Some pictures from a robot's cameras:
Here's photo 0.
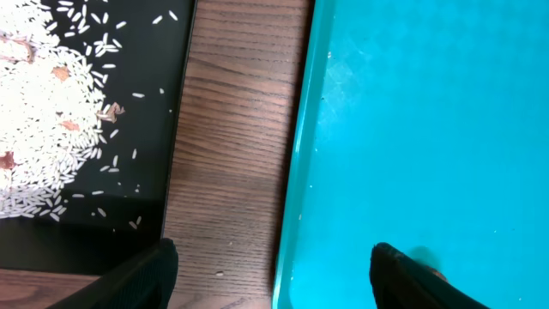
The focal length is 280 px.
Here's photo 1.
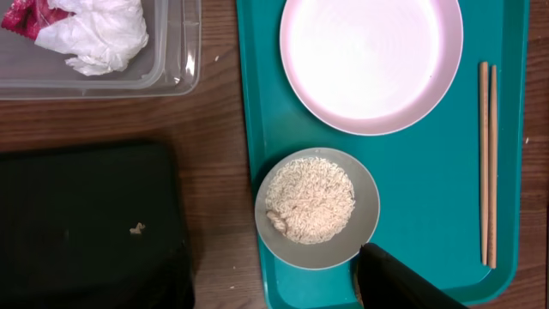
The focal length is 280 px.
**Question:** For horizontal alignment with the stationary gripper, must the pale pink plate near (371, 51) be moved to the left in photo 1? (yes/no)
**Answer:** Yes

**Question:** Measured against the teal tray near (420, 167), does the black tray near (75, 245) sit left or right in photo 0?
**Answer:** left

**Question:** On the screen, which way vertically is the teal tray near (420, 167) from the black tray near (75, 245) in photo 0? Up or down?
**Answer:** up

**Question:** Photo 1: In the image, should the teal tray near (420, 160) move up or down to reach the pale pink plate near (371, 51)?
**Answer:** up

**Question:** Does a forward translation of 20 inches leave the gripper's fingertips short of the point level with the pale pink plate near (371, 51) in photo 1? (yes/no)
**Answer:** No

